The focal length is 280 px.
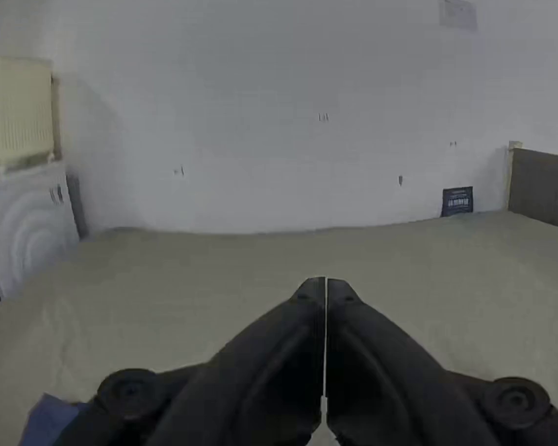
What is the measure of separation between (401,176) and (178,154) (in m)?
0.989

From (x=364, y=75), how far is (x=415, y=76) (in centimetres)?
23.7

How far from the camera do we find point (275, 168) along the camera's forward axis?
3.770ft

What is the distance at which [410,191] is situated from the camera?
3.783 ft

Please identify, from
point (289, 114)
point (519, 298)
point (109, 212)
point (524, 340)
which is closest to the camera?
point (524, 340)

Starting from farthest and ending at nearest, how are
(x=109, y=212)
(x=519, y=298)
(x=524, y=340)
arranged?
(x=109, y=212)
(x=519, y=298)
(x=524, y=340)

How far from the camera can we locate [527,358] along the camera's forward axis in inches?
14.40

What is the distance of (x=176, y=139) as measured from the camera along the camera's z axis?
1132mm

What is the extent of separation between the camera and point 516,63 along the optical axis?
2.895 ft

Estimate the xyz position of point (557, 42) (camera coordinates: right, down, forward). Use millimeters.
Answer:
(1600, -972, 780)

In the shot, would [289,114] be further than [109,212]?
No

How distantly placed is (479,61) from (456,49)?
5.73 inches

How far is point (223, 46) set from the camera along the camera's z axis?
982 mm

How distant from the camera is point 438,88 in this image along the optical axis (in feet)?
3.219

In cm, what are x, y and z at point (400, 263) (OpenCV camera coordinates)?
(37.8, 14.0, 82.9)

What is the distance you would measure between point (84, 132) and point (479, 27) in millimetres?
2040

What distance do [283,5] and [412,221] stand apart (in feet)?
3.724

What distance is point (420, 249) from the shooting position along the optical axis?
0.880 m

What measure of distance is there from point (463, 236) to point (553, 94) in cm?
111.6

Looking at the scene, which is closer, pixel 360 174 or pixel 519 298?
pixel 519 298

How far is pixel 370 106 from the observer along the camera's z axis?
103.5cm

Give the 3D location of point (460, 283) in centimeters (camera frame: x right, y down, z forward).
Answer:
(48.7, 19.3, 65.7)
